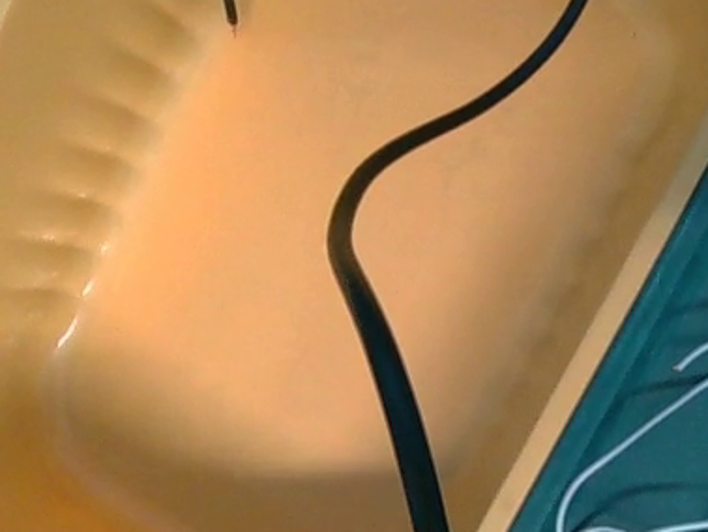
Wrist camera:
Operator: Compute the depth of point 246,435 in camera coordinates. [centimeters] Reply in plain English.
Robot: The range from the camera to point 246,435 is 23.5 cm.
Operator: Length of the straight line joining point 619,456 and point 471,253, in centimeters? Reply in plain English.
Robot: The real-world distance between point 619,456 and point 471,253 is approximately 7.3 cm.
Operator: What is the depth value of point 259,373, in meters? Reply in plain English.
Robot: Point 259,373 sits 0.234 m from the camera.
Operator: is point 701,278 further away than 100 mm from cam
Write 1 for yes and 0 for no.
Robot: 1
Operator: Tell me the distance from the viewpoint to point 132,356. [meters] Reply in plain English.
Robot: Point 132,356 is at a depth of 0.245 m.
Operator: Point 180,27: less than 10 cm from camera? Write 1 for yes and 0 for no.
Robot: 0
